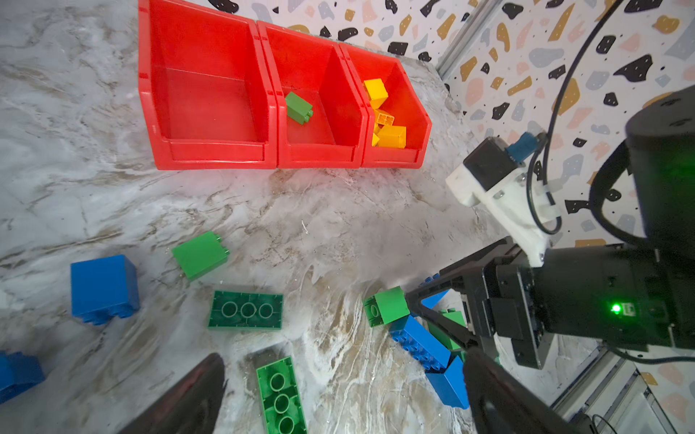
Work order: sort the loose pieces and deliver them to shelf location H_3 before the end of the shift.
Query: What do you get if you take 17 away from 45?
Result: 28
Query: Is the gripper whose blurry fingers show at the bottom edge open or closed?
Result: It looks open, with its two fingers spread apart.
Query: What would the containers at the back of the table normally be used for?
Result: They are normally used for storing and sorting small parts.
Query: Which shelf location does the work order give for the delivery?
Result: The work order gives shelf location H_3.
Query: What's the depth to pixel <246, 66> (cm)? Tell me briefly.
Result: It's roughly 34.4 cm from the lens.
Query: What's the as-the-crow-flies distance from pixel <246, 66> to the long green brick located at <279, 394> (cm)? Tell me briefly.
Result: Straight line: 38.3 cm.
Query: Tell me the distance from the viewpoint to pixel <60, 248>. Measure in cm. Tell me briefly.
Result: It's roughly 20.9 cm from the lens.
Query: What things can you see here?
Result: There are green, blue and yellow toy bricks, three red bins, a black robot arm with a gripper, and blurry dark fingers at the bottom edge, all around a marbled tabletop.
